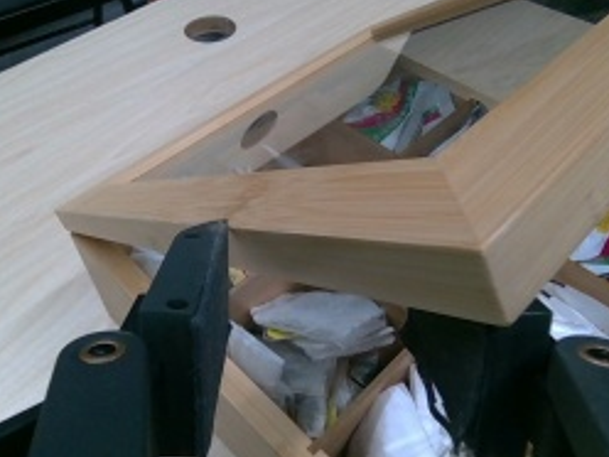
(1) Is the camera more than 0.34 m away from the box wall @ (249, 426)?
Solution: No.
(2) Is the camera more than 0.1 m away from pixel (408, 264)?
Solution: No.
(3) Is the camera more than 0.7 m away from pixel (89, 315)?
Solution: No.
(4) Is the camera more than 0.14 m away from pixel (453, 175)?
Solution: No.
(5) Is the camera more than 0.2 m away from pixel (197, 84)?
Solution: Yes.
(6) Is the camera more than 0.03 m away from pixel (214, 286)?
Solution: Yes.
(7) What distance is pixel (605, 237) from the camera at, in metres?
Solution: ~0.261 m.
